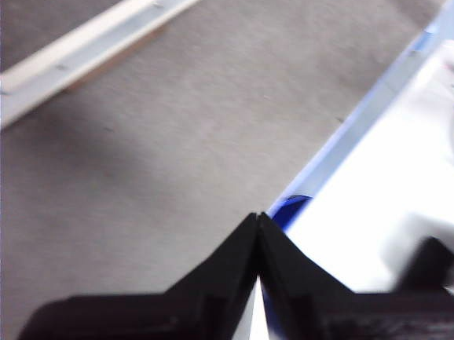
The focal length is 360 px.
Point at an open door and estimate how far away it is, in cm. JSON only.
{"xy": [118, 22], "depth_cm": 37.4}
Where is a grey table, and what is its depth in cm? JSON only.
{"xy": [197, 120], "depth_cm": 40.9}
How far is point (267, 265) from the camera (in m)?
0.100
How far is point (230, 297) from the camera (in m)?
0.078
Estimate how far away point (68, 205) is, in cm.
35.0
